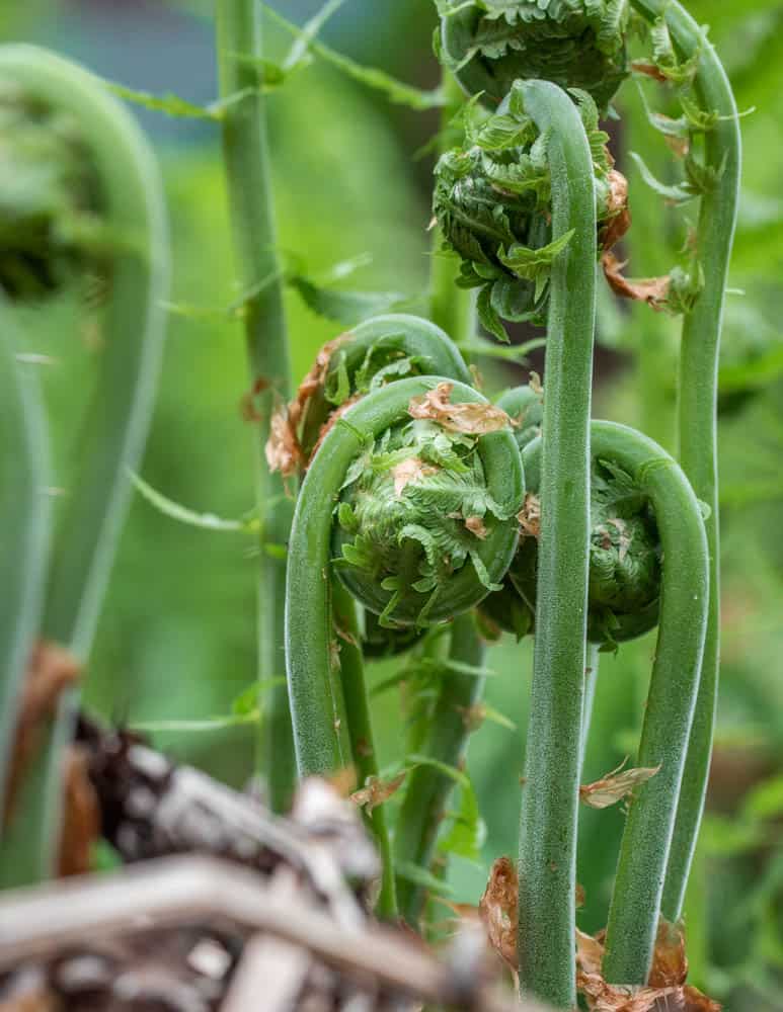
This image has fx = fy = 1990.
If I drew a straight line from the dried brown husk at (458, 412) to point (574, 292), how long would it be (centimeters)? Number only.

2.5

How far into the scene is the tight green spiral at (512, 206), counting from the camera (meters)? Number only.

0.301

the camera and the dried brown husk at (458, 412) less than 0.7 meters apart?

Yes

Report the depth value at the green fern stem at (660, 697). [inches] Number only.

12.0

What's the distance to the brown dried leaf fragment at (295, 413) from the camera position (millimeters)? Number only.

327

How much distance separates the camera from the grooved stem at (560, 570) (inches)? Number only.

11.6

